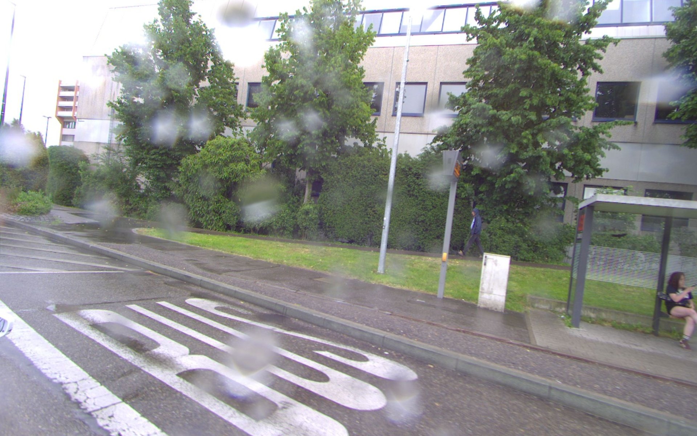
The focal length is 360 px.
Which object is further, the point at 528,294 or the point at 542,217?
the point at 542,217

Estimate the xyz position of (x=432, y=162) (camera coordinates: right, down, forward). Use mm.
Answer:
(3438, -2629, 14920)

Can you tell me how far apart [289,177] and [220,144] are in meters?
4.84

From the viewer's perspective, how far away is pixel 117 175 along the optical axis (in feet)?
67.6

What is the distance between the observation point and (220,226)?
1785cm

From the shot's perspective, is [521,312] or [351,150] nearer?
[521,312]

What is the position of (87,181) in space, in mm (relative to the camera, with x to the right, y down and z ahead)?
(-16288, -2786, 22230)

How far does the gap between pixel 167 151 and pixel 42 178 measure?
5482mm

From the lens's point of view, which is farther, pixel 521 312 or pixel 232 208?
pixel 232 208

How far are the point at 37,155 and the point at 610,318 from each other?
20578 millimetres

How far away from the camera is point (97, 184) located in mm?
22145

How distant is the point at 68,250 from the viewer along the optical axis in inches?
375

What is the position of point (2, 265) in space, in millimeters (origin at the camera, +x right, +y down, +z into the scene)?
(-6348, 664, 6549)

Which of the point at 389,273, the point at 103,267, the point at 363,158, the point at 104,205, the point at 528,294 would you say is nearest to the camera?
the point at 103,267

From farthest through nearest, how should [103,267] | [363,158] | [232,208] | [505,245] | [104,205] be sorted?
[104,205], [232,208], [363,158], [505,245], [103,267]

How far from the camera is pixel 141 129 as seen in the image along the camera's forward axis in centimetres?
1950

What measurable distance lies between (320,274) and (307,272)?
439mm

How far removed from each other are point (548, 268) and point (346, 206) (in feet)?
26.5

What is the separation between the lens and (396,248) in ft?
49.6

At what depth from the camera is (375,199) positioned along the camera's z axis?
1531cm

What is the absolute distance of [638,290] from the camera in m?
9.11

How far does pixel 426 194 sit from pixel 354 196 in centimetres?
308

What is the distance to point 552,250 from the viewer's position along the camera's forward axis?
43.3 ft
